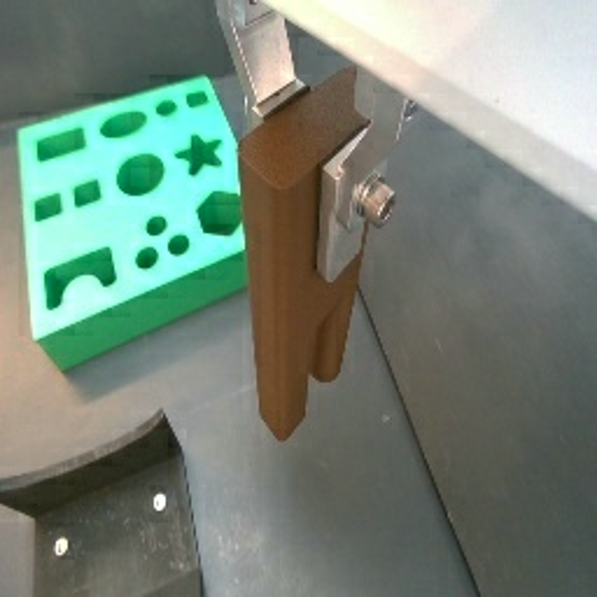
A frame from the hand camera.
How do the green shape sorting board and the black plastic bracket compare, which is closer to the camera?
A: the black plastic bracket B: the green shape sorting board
A: the black plastic bracket

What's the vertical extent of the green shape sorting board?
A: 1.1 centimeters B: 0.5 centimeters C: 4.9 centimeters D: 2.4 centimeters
C: 4.9 centimeters

